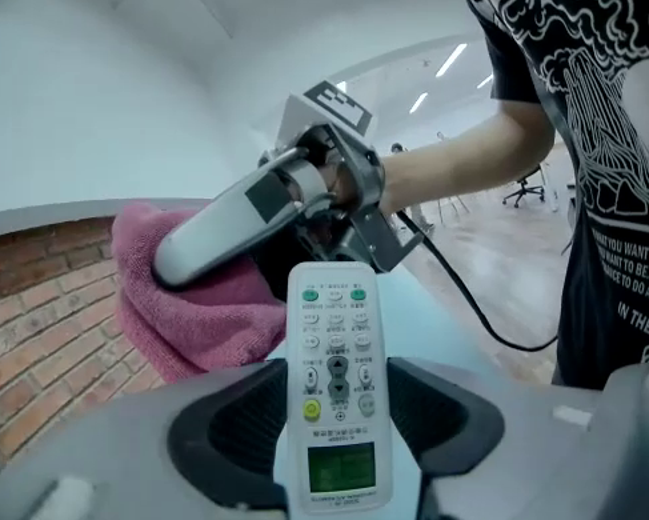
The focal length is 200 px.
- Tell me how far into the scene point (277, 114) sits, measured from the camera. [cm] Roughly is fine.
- approx. 154 centimeters
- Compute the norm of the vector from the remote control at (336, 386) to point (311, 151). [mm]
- approx. 142 millimeters
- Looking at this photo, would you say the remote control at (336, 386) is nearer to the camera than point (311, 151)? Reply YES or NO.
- YES
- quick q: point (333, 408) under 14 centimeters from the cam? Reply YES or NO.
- YES
